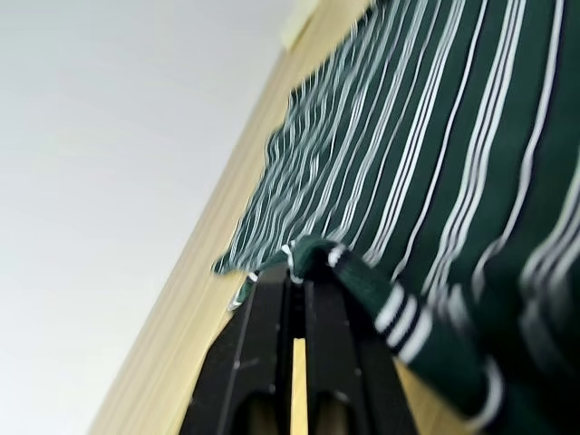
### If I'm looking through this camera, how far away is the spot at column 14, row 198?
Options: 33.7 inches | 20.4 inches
20.4 inches

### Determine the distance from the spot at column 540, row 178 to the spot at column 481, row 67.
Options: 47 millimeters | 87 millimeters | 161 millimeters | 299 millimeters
87 millimeters

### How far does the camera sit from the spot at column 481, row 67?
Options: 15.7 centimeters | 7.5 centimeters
15.7 centimeters

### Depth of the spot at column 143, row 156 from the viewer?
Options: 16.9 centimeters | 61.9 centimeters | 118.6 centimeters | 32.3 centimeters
61.9 centimeters

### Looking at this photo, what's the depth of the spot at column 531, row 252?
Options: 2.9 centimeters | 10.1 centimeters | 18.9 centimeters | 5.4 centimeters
10.1 centimeters

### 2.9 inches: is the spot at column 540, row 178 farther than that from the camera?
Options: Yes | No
Yes

